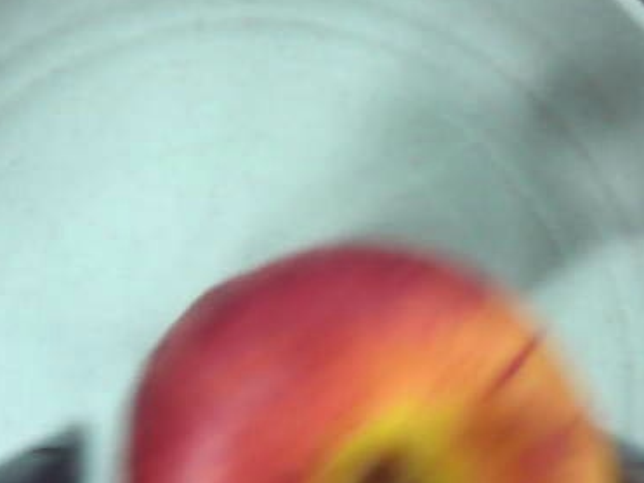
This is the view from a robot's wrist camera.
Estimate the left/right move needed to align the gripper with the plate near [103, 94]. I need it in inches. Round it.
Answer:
left by 2 inches
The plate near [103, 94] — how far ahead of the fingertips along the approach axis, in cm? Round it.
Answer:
~4 centimetres
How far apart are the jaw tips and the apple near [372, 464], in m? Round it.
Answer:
~0.04 metres
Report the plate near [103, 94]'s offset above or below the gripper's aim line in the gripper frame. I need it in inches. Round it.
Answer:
up by 2 inches
